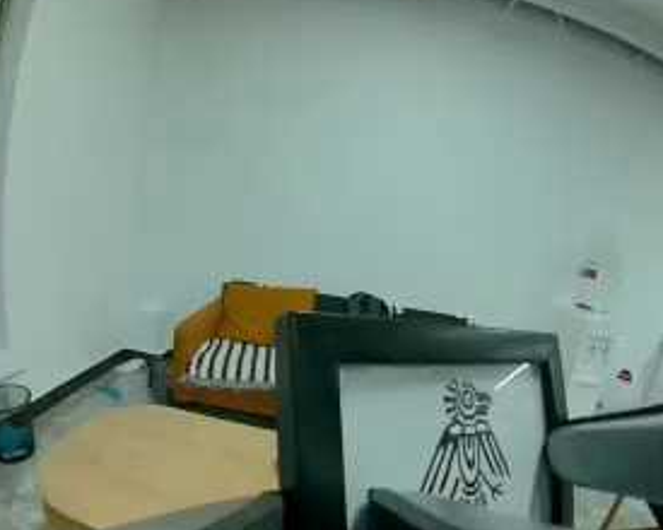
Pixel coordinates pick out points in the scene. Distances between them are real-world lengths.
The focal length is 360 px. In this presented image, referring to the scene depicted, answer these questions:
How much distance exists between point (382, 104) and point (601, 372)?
2.095 meters

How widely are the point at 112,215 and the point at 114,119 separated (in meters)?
0.540

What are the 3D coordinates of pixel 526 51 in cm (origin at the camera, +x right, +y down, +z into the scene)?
(123.1, -138.7, 205.1)

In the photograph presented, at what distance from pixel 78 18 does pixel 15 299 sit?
132.2 centimetres

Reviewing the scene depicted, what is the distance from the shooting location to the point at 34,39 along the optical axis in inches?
45.21

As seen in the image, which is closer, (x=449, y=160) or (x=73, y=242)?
(x=73, y=242)

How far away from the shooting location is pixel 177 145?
2146mm

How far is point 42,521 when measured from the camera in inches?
33.09

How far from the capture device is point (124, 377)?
77.64 inches

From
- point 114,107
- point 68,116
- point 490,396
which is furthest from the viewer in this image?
point 114,107

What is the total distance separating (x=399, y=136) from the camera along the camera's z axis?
6.922 feet

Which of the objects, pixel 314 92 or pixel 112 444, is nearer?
pixel 112 444

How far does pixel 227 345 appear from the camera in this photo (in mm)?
1781

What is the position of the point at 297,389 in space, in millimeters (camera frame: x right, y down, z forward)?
(-10, 38, 107)

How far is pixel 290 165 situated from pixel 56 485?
1.914 metres

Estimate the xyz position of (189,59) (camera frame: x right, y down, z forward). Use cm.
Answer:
(-88.5, -133.5, 211.6)

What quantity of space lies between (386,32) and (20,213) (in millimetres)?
2177

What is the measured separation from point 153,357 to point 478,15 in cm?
302.6

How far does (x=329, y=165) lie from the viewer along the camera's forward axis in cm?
212.8

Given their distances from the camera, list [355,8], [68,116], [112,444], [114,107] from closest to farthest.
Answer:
[112,444] < [68,116] < [114,107] < [355,8]

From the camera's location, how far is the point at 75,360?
1689 mm

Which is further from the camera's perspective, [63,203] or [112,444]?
[63,203]

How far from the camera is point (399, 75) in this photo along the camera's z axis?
208.9 cm
